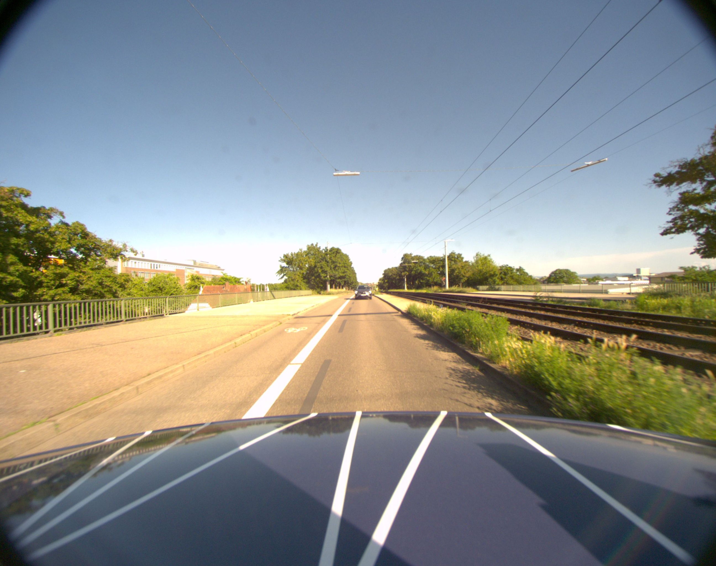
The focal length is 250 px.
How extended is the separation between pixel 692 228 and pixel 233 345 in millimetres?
22938

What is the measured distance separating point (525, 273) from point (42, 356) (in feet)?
193

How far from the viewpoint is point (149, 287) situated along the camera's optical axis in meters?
68.9

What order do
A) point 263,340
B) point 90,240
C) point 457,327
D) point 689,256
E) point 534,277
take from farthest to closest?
1. point 534,277
2. point 689,256
3. point 90,240
4. point 263,340
5. point 457,327

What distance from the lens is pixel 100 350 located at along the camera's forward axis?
6267 millimetres

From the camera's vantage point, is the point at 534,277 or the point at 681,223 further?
the point at 534,277

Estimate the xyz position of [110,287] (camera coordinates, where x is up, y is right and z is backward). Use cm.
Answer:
(-7, -1159, -1169)

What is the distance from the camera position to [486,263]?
165ft

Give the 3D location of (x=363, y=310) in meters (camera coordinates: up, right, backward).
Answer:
(-1.56, 0.25, -16.07)

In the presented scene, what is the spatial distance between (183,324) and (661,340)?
14.8m

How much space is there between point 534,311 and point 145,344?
14043mm

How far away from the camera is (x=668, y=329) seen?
6.97 metres

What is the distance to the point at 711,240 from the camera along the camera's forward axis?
12753 mm

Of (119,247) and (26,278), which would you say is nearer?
(26,278)

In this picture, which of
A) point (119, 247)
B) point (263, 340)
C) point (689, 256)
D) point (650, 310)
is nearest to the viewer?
point (263, 340)

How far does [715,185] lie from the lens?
480 inches

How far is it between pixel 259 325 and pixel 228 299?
31.0 feet

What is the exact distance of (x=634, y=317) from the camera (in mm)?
8255

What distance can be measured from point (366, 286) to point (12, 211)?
24548 mm

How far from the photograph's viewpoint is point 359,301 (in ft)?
78.3

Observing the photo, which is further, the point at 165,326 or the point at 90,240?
the point at 90,240

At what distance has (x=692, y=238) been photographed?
13.4m

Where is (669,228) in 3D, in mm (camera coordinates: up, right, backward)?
(3419, 18449, -14966)
